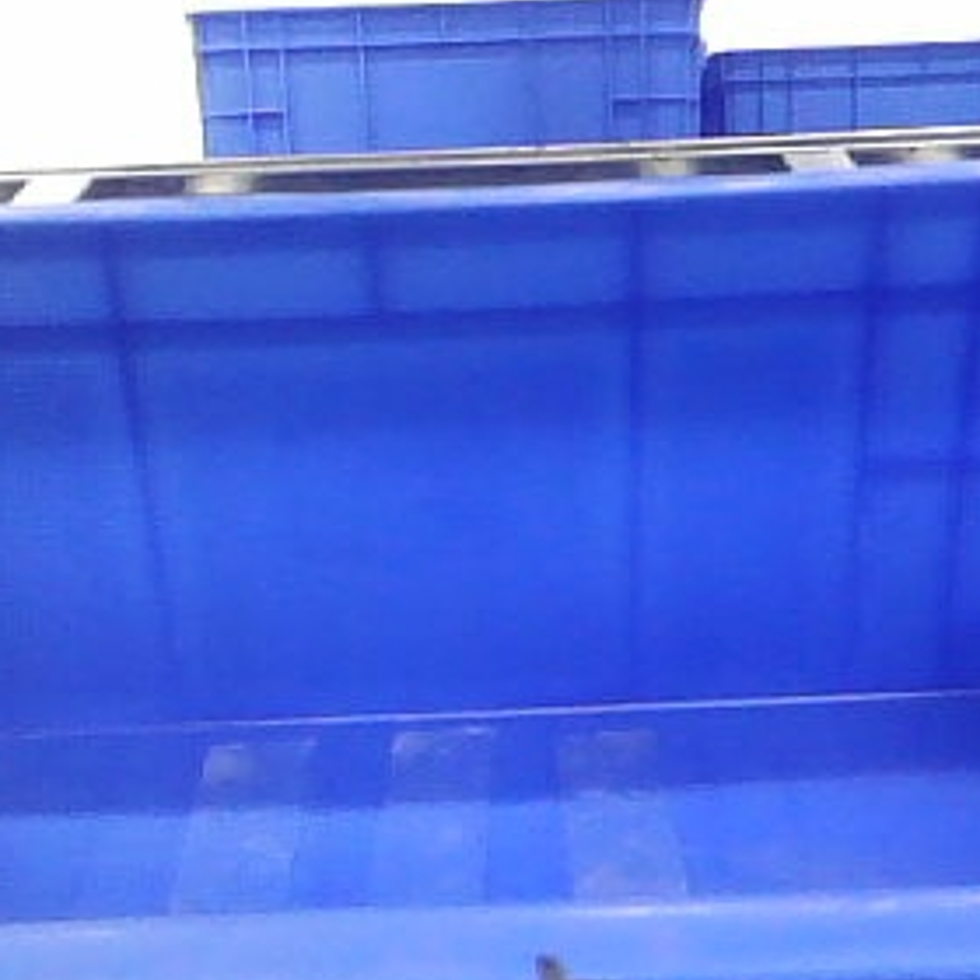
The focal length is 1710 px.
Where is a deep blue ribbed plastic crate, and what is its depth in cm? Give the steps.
Pixel: (512, 71)
Edges: (202, 85), (703, 65)
Apparent span = √((703 − 202)² + (85 − 65)²) = 501 px
True span ≈ 35.2 cm
Depth = focal length × true span ÷ apparent span = 1710 × 35.2 ÷ 501 = 120.1 cm
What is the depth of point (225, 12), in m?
1.188
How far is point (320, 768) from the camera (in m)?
0.481
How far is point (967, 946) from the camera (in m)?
0.169
